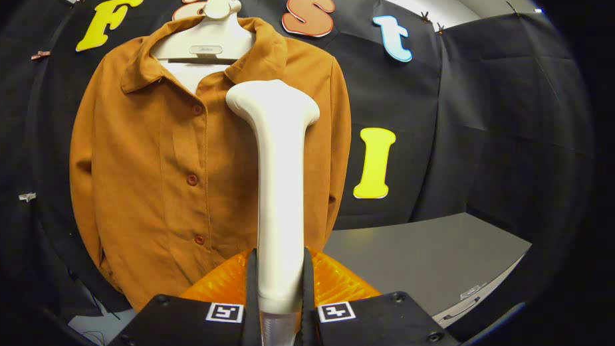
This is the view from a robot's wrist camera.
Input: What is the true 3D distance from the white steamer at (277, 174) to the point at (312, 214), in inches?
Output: Approx. 6.8 inches
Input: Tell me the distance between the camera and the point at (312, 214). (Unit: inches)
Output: Approx. 11.4 inches
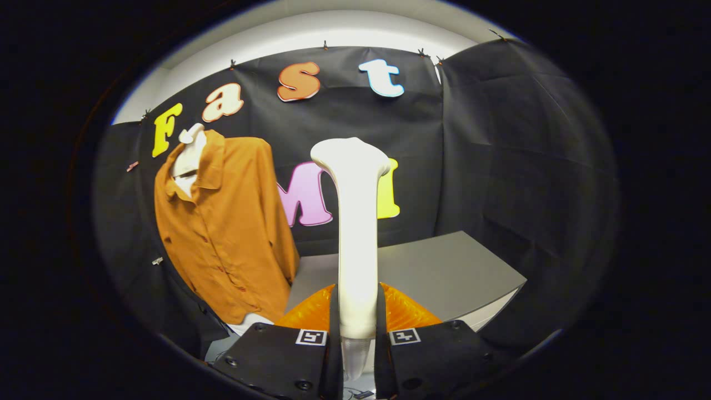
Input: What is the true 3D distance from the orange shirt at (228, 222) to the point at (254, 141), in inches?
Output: Approx. 8.2 inches
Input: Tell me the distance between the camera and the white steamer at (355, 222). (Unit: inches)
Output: Approx. 5.1 inches
